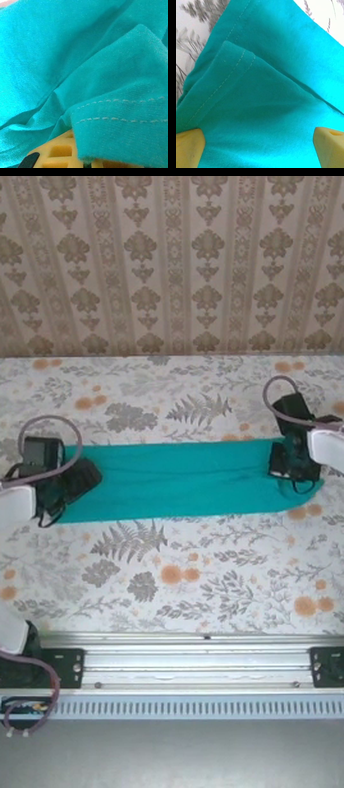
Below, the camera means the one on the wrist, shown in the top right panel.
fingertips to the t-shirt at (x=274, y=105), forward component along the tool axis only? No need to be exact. About 3 cm.
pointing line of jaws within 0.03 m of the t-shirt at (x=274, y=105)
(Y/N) Y.
